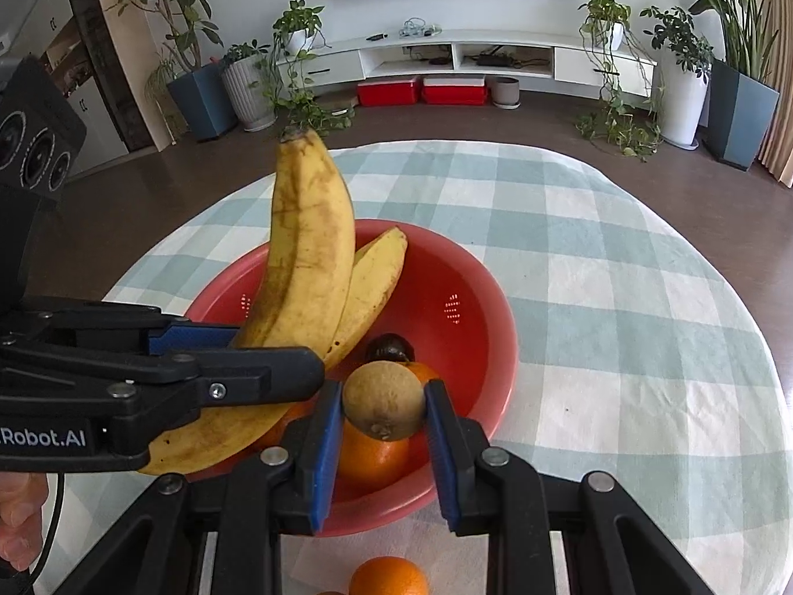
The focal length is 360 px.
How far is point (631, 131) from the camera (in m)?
1.21
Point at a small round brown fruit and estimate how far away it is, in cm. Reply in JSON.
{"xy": [382, 395], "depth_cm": 10.7}
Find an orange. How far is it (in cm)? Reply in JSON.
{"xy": [388, 590], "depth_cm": 11.4}
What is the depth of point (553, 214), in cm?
29.9
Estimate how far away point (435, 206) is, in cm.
33.4
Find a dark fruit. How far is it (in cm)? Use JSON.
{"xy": [392, 346], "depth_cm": 20.7}
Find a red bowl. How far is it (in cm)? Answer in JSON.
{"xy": [446, 303], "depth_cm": 21.5}
